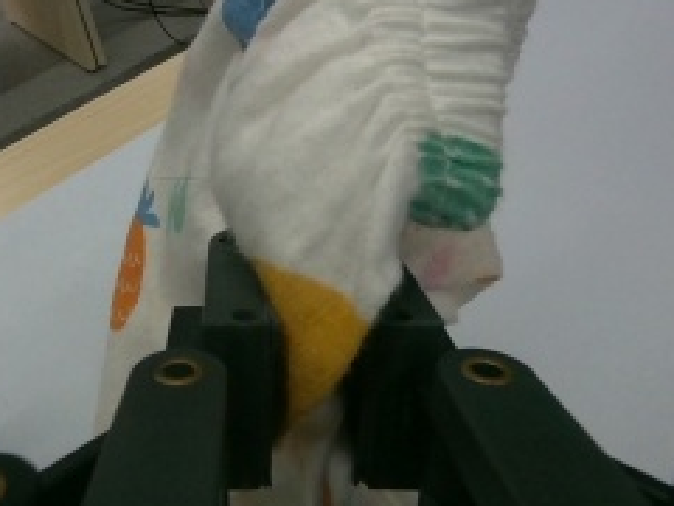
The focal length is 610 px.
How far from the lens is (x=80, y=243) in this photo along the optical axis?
1.132ft

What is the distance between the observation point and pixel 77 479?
65mm

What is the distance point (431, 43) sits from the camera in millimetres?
83

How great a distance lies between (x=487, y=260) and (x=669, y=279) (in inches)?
9.90

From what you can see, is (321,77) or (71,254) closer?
(321,77)

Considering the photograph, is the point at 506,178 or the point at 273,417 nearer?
the point at 273,417

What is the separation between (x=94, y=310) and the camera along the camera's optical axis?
31.2 centimetres

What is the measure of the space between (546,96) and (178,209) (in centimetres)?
36.8

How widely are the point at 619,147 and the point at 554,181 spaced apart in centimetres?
5.3

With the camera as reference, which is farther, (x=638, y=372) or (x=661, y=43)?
(x=661, y=43)

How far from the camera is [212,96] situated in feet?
0.396

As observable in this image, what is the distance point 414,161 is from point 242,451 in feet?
0.143

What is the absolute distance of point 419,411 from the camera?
0.082 metres

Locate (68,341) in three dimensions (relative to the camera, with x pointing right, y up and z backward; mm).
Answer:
(-138, -46, -298)

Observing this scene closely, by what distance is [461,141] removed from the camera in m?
0.082

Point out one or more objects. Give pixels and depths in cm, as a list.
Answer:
- small white garment (352, 108): 8.1 cm

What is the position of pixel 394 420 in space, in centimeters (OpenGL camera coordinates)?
(0.7, -2.2, -8.2)

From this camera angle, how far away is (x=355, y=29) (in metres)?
0.084
